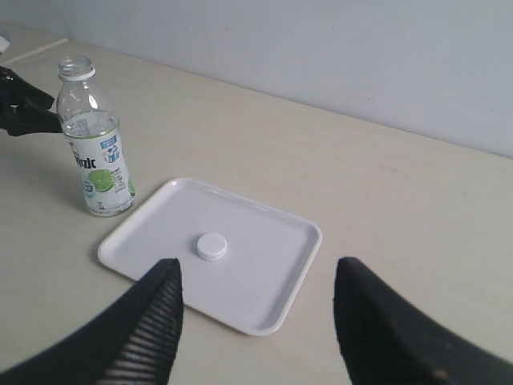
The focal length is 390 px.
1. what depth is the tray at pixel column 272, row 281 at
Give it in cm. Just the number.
50.7
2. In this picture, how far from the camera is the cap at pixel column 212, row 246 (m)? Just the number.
0.527
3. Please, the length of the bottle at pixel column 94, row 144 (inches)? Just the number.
8.7
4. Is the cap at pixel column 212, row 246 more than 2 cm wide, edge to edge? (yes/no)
Yes
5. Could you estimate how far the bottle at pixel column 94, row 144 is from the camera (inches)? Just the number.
19.2
